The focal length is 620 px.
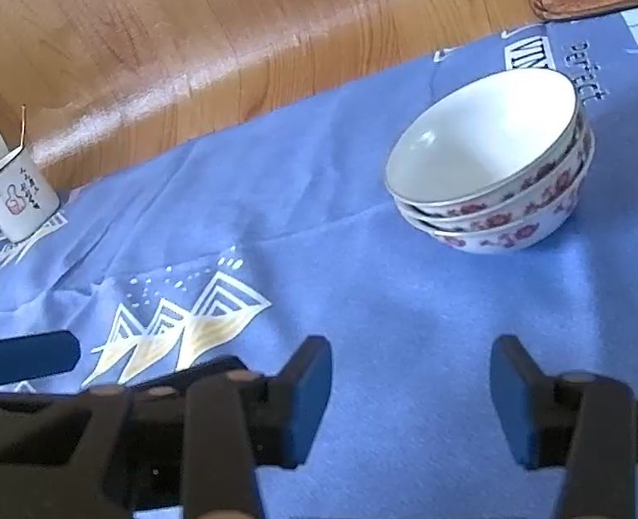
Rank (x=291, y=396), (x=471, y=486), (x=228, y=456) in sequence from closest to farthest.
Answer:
(x=228, y=456) < (x=291, y=396) < (x=471, y=486)

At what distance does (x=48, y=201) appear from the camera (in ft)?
2.298

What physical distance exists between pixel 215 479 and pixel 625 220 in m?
0.226

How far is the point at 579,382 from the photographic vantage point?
93mm

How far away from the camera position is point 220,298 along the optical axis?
364 millimetres

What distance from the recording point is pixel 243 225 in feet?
1.384

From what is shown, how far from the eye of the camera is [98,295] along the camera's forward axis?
0.452 metres

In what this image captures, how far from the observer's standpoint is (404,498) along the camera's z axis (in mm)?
208

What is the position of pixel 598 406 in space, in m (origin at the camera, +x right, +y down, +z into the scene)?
(0.040, 0.022, 0.083)

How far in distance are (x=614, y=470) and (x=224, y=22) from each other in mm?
623

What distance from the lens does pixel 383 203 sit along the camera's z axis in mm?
354

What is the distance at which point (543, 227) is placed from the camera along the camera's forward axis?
239 millimetres

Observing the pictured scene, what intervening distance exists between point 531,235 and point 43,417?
0.206 metres

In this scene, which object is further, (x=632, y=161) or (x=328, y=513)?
(x=632, y=161)

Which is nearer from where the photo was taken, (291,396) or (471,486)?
(291,396)

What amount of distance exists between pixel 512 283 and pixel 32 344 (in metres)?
0.205

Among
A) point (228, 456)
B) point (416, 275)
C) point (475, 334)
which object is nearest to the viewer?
point (228, 456)

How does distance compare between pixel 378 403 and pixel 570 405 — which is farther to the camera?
pixel 378 403

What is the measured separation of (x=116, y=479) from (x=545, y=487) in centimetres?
15.1

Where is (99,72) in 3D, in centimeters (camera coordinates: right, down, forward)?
(-27.0, -21.7, 69.3)

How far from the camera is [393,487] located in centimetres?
21.5

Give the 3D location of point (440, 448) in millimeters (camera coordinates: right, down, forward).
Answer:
(43, 69, 217)

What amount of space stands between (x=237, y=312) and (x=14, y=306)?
303mm
